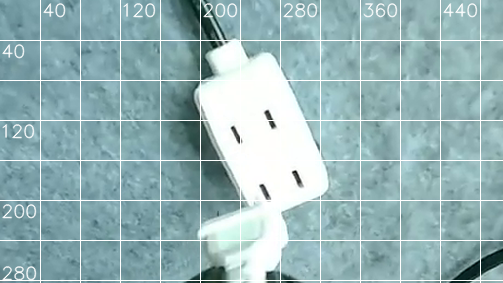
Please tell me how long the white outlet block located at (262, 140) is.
About 0.06 m
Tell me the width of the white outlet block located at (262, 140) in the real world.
About 0.03 m
